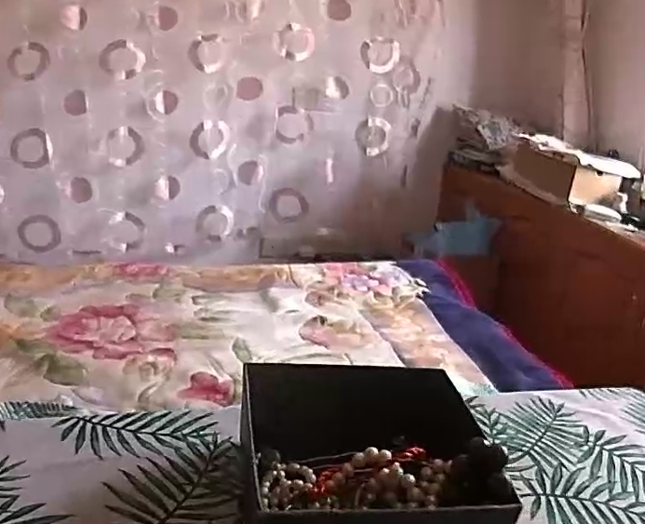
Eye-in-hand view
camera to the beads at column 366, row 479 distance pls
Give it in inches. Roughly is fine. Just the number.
11
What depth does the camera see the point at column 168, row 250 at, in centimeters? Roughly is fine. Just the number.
211
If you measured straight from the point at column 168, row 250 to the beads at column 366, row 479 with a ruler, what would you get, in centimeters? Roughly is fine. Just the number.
193
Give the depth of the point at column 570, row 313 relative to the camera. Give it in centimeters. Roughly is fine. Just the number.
169
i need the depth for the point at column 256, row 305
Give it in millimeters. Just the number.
1280
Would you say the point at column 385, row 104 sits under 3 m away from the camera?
yes
